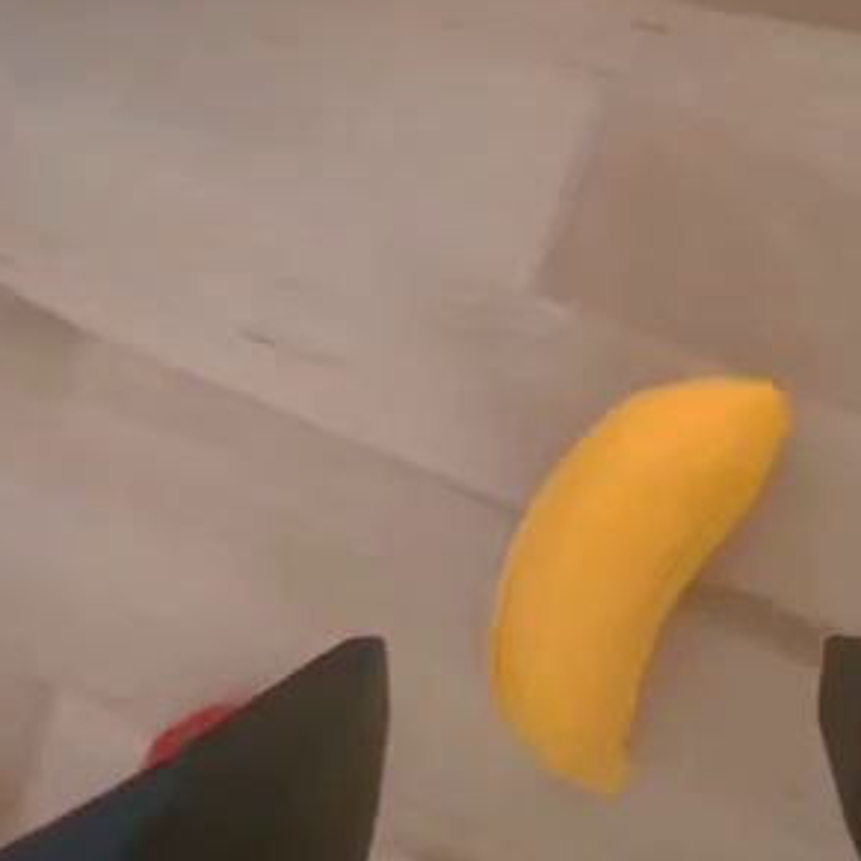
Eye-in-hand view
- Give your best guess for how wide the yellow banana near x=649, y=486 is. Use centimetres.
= 3.5
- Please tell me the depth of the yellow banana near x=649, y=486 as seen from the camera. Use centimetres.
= 18.6
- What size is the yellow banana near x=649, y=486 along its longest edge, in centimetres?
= 8.3
